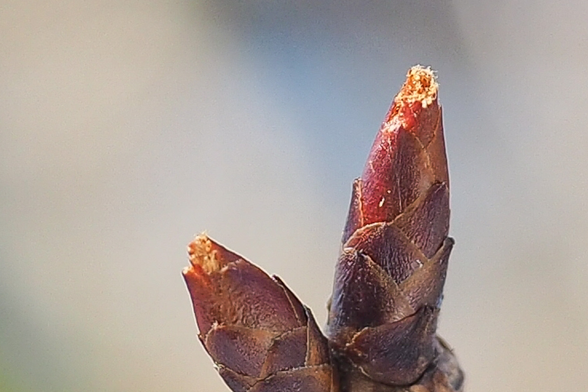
> What's the end-to-end length of the reddish-brown bud scale at (396, 243), in millimeters?
10 mm
> Ignore everything else; how wide is the reddish-brown bud scale at (396, 243), in millimeters?
3 mm
> The reddish-brown bud scale at (396, 243) is how far from the camera?
1: 19 mm
2: 64 mm
3: 35 mm
3
